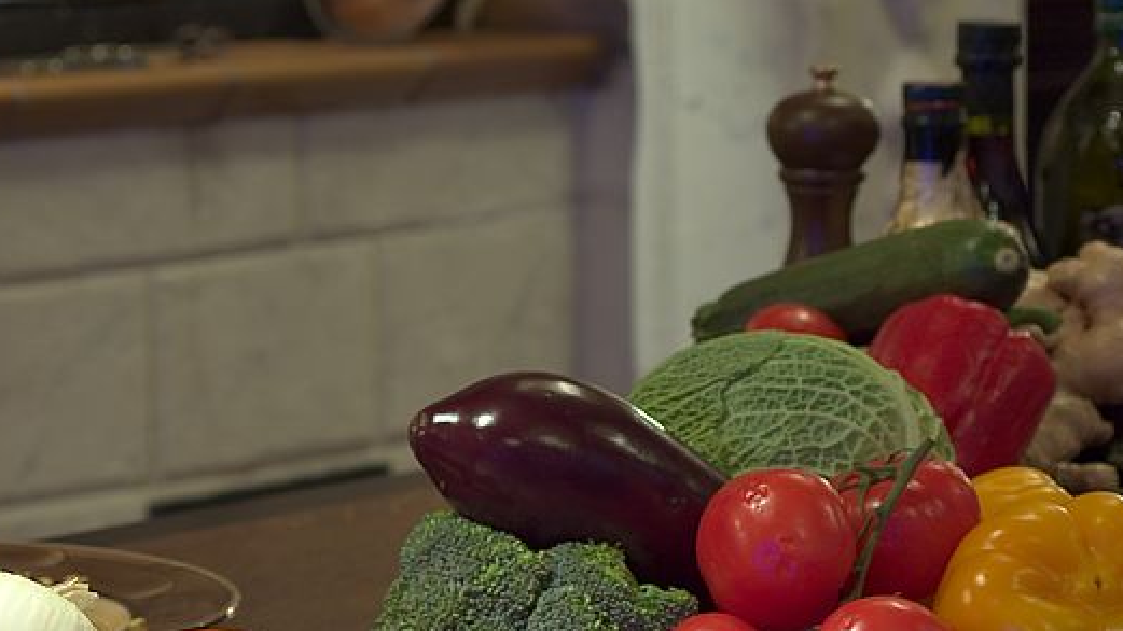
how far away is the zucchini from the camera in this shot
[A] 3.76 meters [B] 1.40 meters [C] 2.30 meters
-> C
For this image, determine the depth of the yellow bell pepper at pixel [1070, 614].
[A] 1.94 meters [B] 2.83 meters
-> A
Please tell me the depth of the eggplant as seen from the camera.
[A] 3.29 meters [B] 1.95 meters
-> B
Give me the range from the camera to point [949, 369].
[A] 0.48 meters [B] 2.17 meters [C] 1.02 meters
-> B
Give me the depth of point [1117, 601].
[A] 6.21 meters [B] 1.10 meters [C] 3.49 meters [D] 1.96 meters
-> D
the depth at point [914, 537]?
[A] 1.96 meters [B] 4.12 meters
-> A
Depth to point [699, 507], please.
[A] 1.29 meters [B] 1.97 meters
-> B
